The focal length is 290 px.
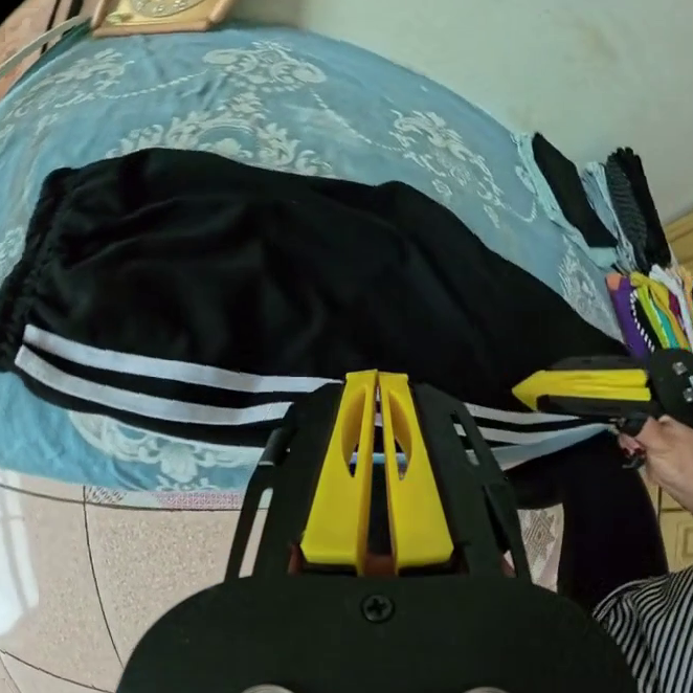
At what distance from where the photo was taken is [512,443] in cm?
35.9

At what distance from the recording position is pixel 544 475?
636 mm

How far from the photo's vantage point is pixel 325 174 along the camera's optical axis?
0.457 m

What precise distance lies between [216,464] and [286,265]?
22.4cm

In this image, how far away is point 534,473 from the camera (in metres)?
0.670

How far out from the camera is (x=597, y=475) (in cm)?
48.7

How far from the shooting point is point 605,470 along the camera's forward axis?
1.563 feet

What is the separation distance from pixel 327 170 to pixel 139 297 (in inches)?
14.40

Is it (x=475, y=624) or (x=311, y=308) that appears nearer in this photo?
(x=475, y=624)

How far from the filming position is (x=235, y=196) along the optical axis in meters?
0.328

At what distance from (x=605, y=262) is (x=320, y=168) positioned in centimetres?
112.6

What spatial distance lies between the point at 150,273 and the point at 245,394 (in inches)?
6.19

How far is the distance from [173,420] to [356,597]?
0.263 meters

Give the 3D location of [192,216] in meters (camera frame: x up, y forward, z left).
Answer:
(0.152, 0.301, 0.178)

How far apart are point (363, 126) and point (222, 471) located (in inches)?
27.29

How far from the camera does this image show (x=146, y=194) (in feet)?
0.942

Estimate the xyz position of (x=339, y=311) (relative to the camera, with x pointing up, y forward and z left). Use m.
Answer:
(0.040, 0.333, 0.008)

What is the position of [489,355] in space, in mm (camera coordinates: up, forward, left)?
(-9, 385, -201)

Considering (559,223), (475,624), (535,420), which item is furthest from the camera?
(559,223)

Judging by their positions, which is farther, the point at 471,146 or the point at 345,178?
the point at 471,146

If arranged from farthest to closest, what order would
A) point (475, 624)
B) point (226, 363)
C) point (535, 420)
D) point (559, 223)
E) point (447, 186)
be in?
point (559, 223) > point (447, 186) > point (535, 420) > point (226, 363) > point (475, 624)

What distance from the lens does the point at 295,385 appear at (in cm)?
29.4
